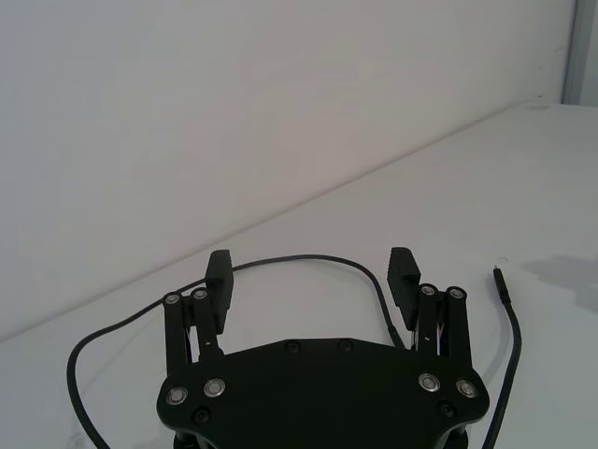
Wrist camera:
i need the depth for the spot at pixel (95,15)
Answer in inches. I'd estimate 13.5 inches.
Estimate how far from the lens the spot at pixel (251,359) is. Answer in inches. Close to 4.3 inches.
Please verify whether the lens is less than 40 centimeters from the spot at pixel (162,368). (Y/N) Y
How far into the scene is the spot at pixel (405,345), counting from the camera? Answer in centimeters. The spot at pixel (405,345) sits about 29.3 centimeters away.
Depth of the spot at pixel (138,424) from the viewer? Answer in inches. 11.4 inches.
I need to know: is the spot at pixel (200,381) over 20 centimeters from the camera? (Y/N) N
